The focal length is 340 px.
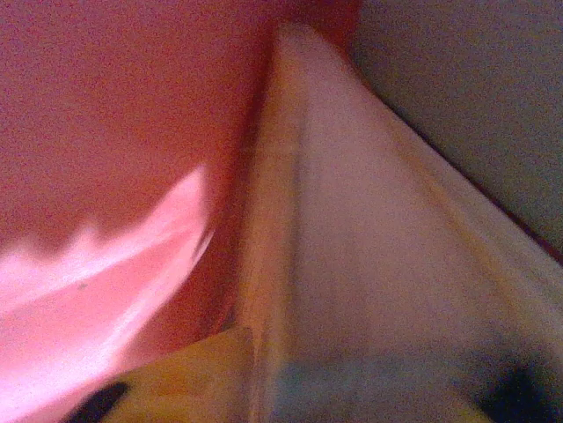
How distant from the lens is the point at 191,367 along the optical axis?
2.80 inches

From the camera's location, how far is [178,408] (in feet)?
0.195

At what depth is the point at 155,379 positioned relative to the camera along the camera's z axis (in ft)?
0.213

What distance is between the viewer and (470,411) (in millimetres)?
54

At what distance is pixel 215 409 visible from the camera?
5.8 cm
